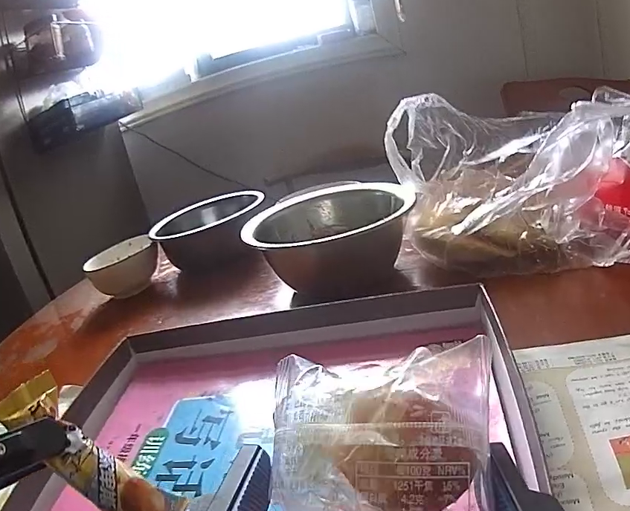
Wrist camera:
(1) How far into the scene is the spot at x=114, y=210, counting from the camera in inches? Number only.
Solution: 51.4
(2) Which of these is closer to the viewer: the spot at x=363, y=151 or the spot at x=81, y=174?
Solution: spot at x=81, y=174
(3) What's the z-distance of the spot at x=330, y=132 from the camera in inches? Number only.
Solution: 53.9
